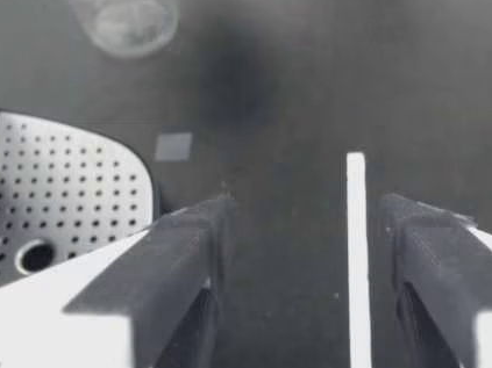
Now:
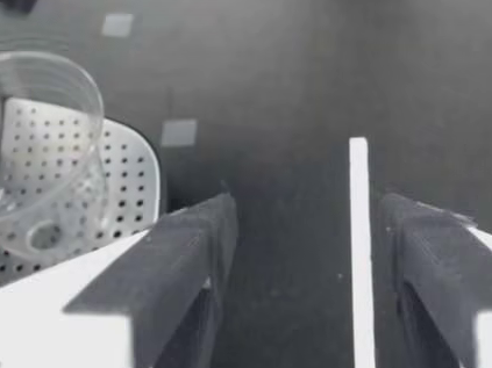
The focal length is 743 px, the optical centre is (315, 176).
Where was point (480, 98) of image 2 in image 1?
[480, 110]
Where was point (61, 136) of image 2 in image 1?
[51, 152]
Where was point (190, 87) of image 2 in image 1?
[184, 100]
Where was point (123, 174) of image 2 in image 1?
[115, 192]
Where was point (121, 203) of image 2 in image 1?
[113, 222]
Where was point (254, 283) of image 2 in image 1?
[249, 303]
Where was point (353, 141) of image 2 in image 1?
[349, 156]
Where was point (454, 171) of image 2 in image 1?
[453, 186]
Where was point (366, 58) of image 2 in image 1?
[364, 69]
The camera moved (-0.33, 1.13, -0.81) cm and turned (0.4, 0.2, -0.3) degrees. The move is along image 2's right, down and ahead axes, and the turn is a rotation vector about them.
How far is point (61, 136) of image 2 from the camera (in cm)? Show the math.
Match in image 1: (51, 152)
Lens distortion: small
Without the rotation = (51, 152) rotated by (-0.4, -0.2, 0.3) degrees = (48, 156)
Shift in y = 156 - 136 = 20 px
Pixels from centre = 156 - 176 = -20 px
Depth = (focal length * move down - pixels from centre * move ahead) / shift = (743 * 1.13 - (-20) * (-0.81)) / 20 = (839.59 - 16.2) / 20 = 823.39 / 20 = 41.2 cm
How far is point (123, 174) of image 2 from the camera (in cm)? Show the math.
Match in image 1: (115, 192)
Lens distortion: small
Without the rotation = (115, 192) rotated by (-0.4, -0.2, 0.3) degrees = (112, 196)
Shift in y = 196 - 174 = 22 px
Pixels from centre = 196 - 176 = 20 px
Depth = (focal length * move down - pixels from centre * move ahead) / shift = (743 * 1.13 - 20 * (-0.81)) / 22 = (839.59 - (-16.2)) / 22 = 855.79 / 22 = 38.9 cm
